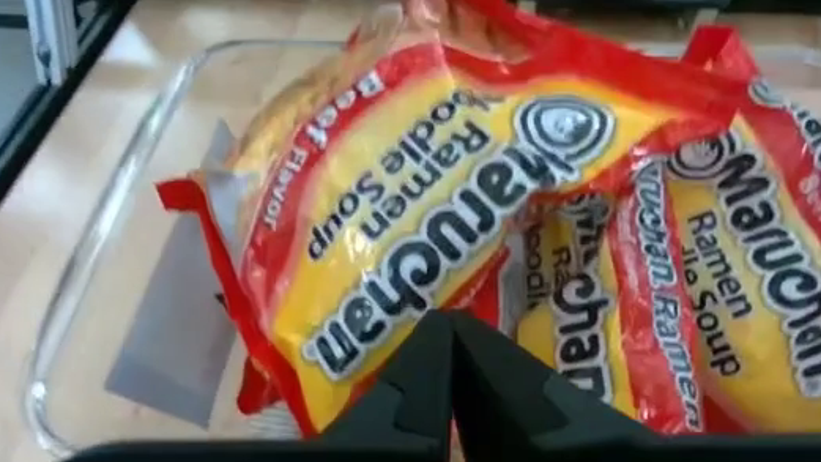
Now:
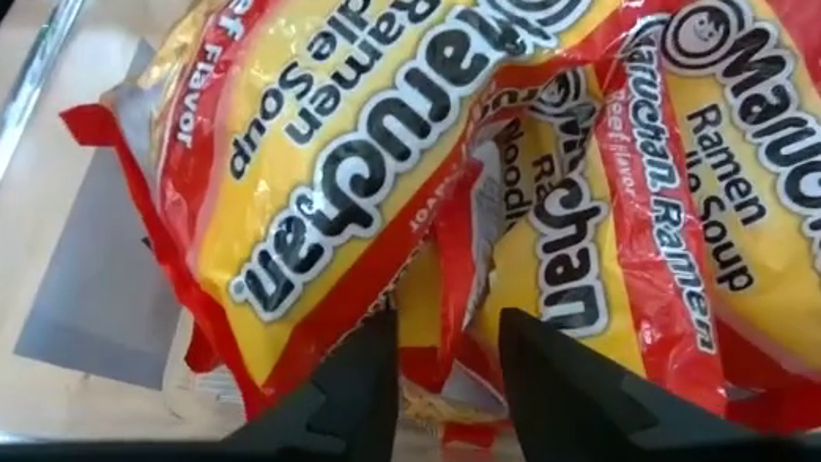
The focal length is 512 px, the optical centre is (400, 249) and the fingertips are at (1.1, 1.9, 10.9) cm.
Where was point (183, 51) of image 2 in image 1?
[272, 149]
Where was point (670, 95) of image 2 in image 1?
[673, 201]
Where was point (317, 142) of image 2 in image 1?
[385, 239]
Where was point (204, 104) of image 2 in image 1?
[289, 196]
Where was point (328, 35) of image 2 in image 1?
[398, 154]
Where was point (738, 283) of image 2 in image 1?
[728, 368]
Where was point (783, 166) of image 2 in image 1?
[767, 270]
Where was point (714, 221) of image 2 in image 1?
[708, 312]
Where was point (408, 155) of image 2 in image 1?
[459, 256]
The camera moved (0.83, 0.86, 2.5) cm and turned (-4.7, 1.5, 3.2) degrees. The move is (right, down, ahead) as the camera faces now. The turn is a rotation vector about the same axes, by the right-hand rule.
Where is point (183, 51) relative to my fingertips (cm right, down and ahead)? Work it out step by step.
Same point in image 1: (272, 149)
Lens distortion: small
With the camera's turn undone = (272, 149) rotated by (4.7, -1.5, -3.2) degrees = (248, 112)
Shift in x = 248 - 183 = 65 px
Pixels from centre = 248 - 400 = -152 px
Depth = (focal length * move right - pixels from centre * move ahead) / shift = (512 * 0.83 - (-152) * 2.5) / 65 = (424.96 - (-380)) / 65 = 804.96 / 65 = 12.4 cm
Right of the camera = (x - centre x) * depth / focal length = (183 - 400) * 12.4 / 512 = -5.3 cm
Down from the camera = (y - centre y) * depth / focal length = (51 - 249) * 12.4 / 512 = -4.8 cm
From the fingertips = (right, down, depth) - fingertips = (-5.3, -4.8, 12.4) - (1.1, 1.9, 10.9) = (-6.4, -6.7, 1.5) cm
Would closing now pinch that exact spot? no
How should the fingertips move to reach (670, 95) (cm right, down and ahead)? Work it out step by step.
Same point in image 1: (673, 201)
Lens distortion: small
With the camera's turn undone = (673, 201) rotated by (4.7, -1.5, -3.2) degrees = (655, 144)
Shift in y = 144 - 95 = 49 px
Pixels from centre = 144 - 249 = -105 px
Depth = (focal length * move down - pixels from centre * move ahead) / shift = (512 * 0.86 - (-105) * 2.5) / 49 = (440.32 - (-262.5)) / 49 = 702.82 / 49 = 14.3 cm
Right of the camera = (x - centre x) * depth / focal length = (670 - 400) * 14.3 / 512 = 7.5 cm
Down from the camera = (y - centre y) * depth / focal length = (95 - 249) * 14.3 / 512 = -4.3 cm
From the fingertips = (right, down, depth) - fingertips = (7.5, -4.3, 14.3) - (1.1, 1.9, 10.9) = (6.4, -6.2, 3.4) cm
Would closing now pinch that exact spot? no
